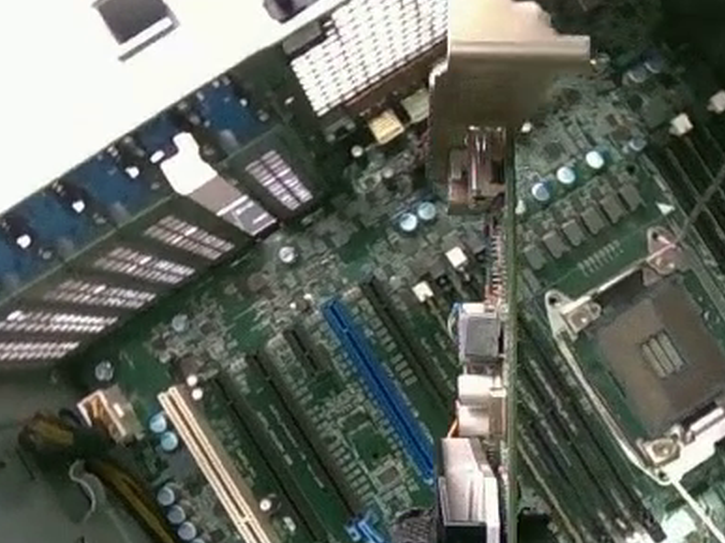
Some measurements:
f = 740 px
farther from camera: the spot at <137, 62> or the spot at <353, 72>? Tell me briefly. Farther: the spot at <353, 72>
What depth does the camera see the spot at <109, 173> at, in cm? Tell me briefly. Close to 22.9cm.
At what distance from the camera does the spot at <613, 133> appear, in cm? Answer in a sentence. That's 33.6cm.
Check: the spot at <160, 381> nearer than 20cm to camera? no
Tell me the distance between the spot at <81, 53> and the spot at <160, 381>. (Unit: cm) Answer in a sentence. The distance is about 16.9cm.
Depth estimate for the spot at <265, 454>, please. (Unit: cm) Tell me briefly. Close to 33.0cm.
